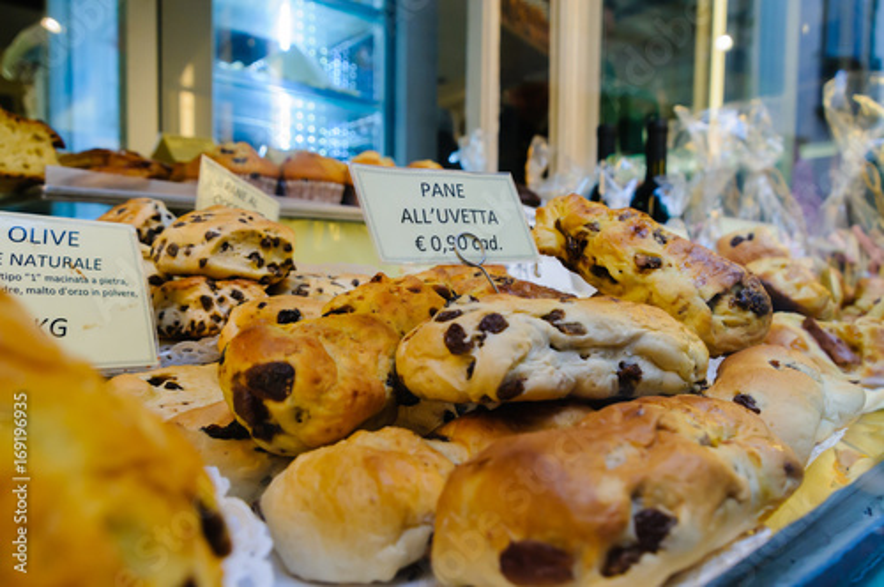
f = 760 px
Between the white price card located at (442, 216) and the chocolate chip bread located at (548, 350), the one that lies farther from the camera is the white price card.
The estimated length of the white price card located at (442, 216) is 9 cm.
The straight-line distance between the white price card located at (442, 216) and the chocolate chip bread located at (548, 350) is 11 cm.
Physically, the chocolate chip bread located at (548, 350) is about 13 cm in length.
